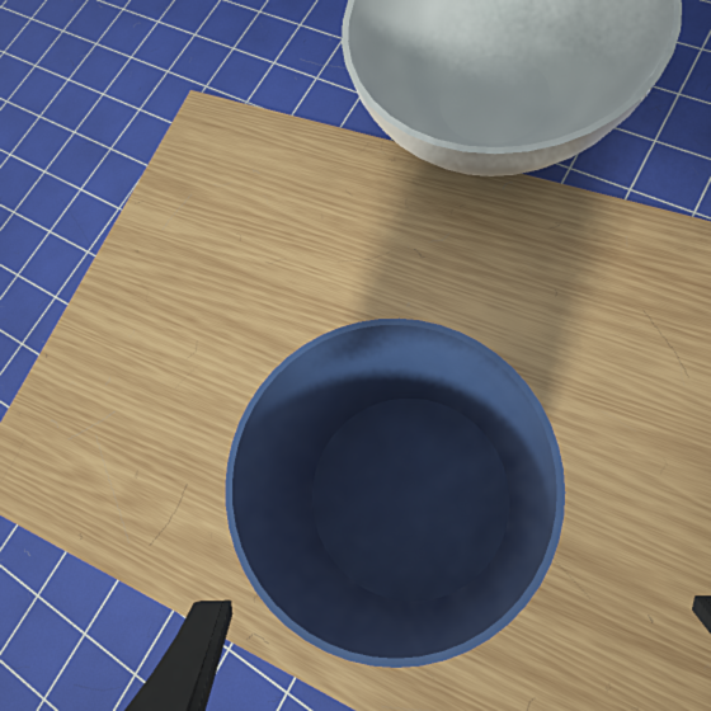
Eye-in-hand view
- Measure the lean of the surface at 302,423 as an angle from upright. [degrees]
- Roughly 2 degrees
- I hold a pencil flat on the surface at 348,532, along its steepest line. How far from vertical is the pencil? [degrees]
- Roughly 90 degrees
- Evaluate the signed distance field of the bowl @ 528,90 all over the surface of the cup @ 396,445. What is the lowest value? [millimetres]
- Roughly 88 mm
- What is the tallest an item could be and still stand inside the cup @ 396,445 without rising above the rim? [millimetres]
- Roughly 85 mm
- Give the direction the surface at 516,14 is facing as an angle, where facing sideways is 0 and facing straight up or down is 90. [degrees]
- Roughly 51 degrees
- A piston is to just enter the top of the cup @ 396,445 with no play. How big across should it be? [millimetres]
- Roughly 90 mm
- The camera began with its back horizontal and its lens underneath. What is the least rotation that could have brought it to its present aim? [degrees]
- Roughly 20 degrees
